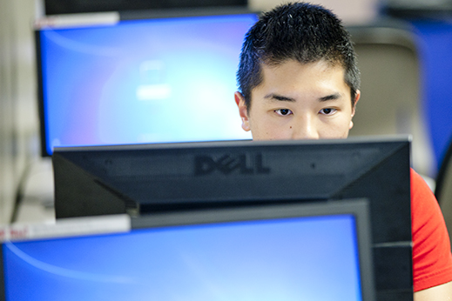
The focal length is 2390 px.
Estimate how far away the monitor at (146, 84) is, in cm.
388.1
